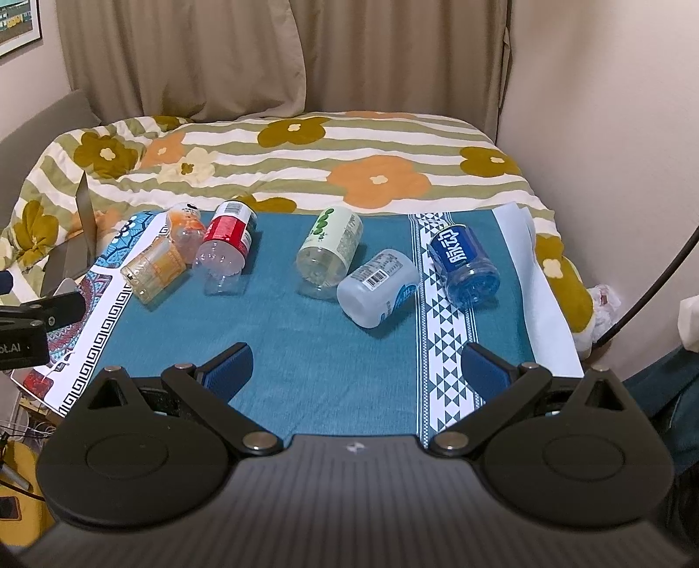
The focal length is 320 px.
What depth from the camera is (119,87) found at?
1.156 m

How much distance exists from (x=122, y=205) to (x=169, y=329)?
33.16 inches

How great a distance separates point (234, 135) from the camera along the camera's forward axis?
1.145 meters

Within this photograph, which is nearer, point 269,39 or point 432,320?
point 432,320

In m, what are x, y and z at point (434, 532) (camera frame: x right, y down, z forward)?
(0.011, 0.038, 0.034)

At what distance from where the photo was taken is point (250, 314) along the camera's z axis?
0.372 m

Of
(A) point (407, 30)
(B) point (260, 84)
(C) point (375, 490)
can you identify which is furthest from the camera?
(B) point (260, 84)

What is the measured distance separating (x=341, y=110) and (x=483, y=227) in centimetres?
117.9

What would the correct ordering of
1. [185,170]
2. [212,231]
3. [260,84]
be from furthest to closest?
[260,84] → [185,170] → [212,231]

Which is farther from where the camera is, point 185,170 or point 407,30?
point 407,30

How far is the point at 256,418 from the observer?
282 millimetres

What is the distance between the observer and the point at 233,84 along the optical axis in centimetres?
126.1

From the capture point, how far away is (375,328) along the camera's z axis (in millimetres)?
356

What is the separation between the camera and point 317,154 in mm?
1015

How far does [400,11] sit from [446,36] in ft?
0.782

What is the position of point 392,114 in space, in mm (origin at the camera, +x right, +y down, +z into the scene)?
(163, -658, 1285)

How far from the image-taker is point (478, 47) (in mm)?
1146

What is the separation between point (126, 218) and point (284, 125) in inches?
26.87

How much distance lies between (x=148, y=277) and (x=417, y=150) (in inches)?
36.29

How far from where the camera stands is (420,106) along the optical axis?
1.393 meters

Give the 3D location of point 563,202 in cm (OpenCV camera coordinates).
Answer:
(67.6, -21.1, 88.5)

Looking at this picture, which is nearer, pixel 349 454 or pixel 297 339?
pixel 349 454

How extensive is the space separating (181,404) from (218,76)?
1595mm
